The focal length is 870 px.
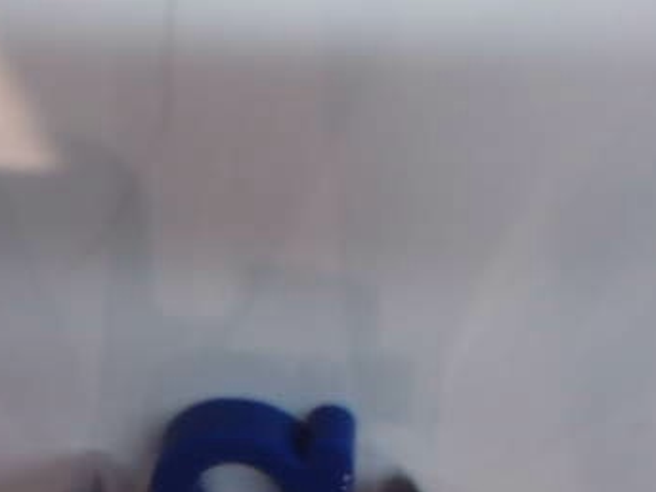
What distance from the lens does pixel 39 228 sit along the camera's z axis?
9.0cm

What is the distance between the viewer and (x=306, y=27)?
77 millimetres

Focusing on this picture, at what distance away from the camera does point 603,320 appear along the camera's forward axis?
0.300 ft

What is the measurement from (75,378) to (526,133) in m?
0.057

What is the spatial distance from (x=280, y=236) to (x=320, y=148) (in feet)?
0.036

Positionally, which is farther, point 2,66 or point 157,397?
point 157,397

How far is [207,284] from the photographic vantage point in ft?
0.303

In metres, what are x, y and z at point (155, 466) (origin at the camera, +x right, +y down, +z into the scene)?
(-0.019, 0.024, 0.100)

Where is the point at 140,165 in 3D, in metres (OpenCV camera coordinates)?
(-0.018, -0.008, 0.085)

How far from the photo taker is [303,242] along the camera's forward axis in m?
0.089

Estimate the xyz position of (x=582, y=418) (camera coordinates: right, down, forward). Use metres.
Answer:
(0.028, 0.019, 0.099)

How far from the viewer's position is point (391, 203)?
8.6 centimetres

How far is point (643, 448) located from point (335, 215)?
0.147ft

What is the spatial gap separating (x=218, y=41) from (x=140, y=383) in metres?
0.042

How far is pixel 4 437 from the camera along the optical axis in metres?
0.106

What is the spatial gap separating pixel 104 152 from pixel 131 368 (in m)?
0.027

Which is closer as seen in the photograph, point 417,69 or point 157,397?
point 417,69

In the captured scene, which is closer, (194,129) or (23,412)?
(194,129)

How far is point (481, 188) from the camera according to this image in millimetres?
84

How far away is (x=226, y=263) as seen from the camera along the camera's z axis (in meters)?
0.091
